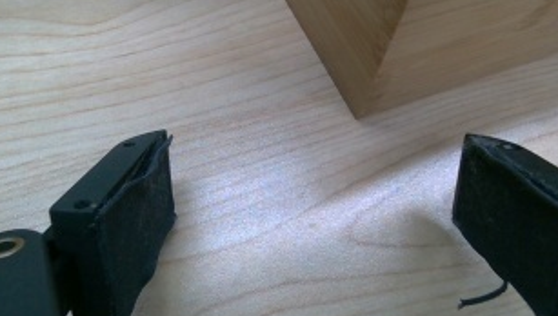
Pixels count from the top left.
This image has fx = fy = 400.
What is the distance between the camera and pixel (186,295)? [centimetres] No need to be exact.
About 10 cm from the camera.
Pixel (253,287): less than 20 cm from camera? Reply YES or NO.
YES.
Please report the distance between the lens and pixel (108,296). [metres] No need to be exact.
I'd estimate 0.06 m.
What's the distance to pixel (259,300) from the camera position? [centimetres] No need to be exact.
Maybe 10 cm.
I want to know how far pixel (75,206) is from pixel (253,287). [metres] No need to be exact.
Best guess: 0.05 m.
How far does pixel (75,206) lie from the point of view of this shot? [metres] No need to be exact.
Somewhere near 0.06 m.
